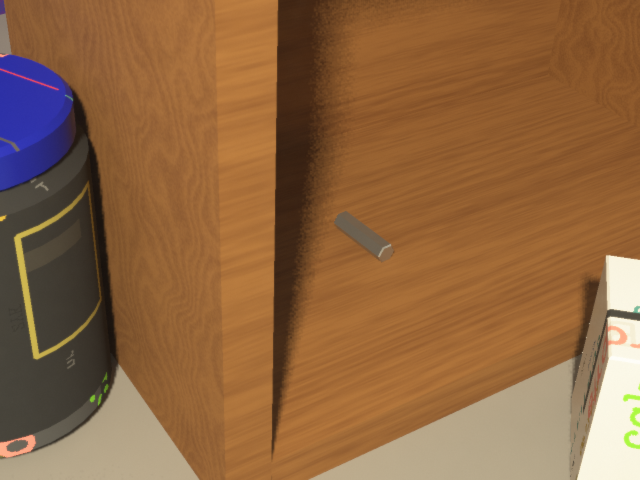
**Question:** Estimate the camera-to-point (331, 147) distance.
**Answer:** roughly 53.1 cm

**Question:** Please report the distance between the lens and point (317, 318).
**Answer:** roughly 41.9 cm

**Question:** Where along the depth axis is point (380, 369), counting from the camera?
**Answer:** roughly 39.5 cm

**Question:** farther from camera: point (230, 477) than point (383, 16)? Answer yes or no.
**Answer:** no

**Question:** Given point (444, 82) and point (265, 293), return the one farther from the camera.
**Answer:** point (444, 82)

